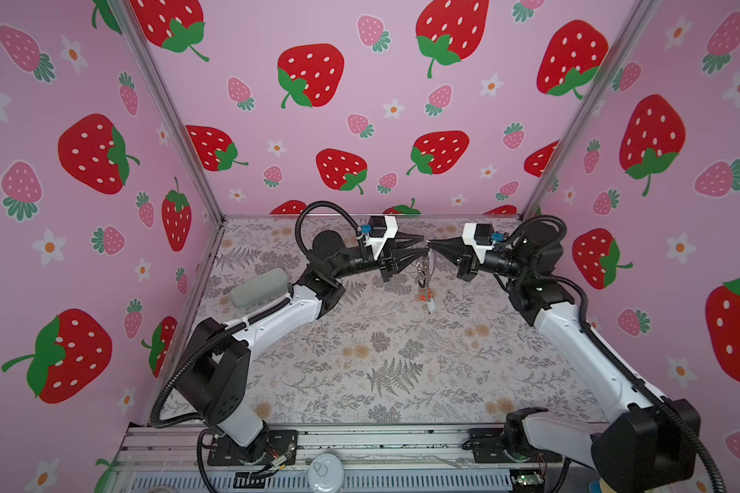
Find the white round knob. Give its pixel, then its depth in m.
(326, 471), 0.677 m
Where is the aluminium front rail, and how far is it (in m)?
(147, 447), 0.769 m
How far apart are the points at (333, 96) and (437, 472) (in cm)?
99.6
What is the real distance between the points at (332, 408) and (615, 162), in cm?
96.4
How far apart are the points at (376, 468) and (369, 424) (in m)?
0.093
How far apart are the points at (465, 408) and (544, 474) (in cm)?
19.8
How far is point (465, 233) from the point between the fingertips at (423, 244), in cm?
10.8
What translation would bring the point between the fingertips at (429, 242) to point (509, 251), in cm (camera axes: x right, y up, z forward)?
14.2, -1.9, -5.0
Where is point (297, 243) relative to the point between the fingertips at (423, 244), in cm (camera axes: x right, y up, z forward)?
-24.0, 0.0, -9.5
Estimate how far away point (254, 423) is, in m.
0.628
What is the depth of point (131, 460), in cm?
74.4
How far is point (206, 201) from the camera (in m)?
1.183
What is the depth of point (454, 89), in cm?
91.6
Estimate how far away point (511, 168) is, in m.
1.113
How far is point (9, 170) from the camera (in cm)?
51.8
